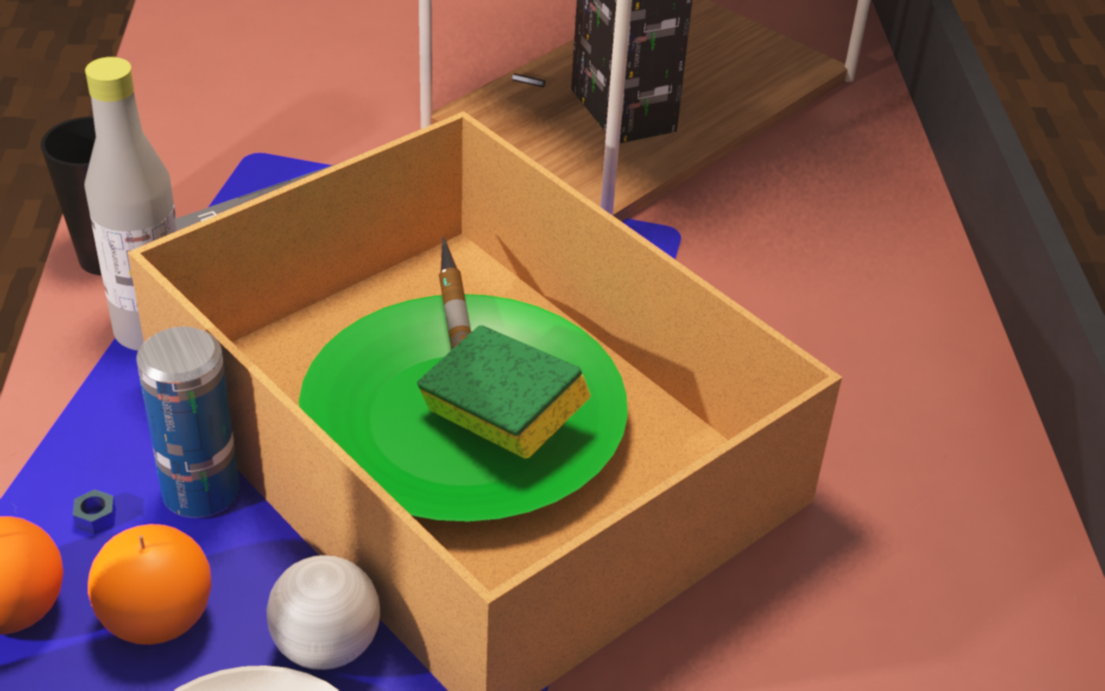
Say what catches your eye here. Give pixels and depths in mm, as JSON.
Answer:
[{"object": "bottle", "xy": [123, 191], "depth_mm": 1063}, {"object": "nut", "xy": [91, 504], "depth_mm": 1030}]

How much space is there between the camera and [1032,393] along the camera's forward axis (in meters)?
1.164

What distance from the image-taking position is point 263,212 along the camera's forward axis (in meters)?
1.115

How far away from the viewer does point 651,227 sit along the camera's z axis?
1305mm

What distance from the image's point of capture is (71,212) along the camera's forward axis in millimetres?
1180

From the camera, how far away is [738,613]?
0.994 metres

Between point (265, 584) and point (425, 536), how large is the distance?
17.4 centimetres

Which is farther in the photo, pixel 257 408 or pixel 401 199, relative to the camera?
pixel 401 199

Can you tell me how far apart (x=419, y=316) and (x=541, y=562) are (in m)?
0.356

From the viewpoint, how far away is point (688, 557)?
38.62 inches

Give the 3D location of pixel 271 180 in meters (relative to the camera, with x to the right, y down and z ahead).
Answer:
(-0.248, -0.145, 1.332)

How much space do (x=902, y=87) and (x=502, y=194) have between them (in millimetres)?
506

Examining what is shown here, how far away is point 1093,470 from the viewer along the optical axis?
105.1 centimetres

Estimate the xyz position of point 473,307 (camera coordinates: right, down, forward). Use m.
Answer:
(-0.062, -0.030, 1.179)

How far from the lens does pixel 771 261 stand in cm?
128.0

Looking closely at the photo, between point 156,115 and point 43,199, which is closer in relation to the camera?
point 156,115

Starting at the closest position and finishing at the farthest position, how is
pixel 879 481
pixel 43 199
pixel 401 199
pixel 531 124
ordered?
pixel 879 481
pixel 401 199
pixel 531 124
pixel 43 199

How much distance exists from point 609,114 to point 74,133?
16.75 inches
